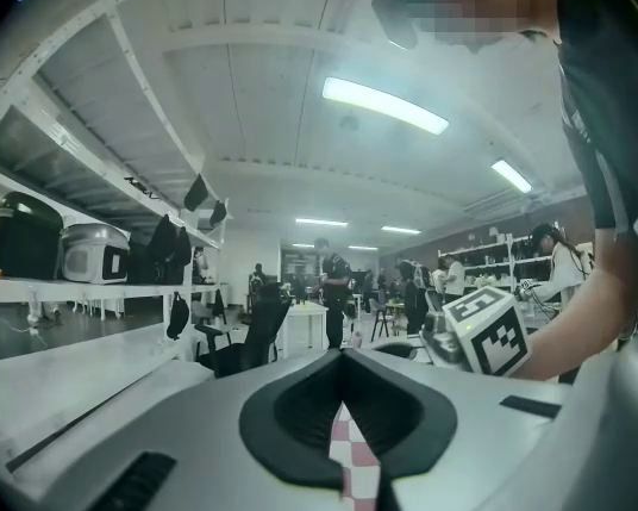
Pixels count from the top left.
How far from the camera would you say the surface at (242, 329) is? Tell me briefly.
The surface at (242, 329) has a depth from the camera of 3.58 metres.

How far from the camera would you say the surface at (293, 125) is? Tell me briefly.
The surface at (293, 125) has a depth from the camera of 1.93 metres.

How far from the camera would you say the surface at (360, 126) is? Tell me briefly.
The surface at (360, 126) has a depth from the camera of 1.87 metres.

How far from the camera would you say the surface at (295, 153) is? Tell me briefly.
The surface at (295, 153) has a depth from the camera of 2.44 metres.

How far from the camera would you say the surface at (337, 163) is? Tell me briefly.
The surface at (337, 163) has a depth from the camera of 2.65 metres.

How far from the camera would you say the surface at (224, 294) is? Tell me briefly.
The surface at (224, 294) has a depth from the camera of 4.80 metres.

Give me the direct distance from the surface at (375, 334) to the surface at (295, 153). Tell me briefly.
Between the surface at (375, 334) and the surface at (295, 153), the distance is 3.58 metres.

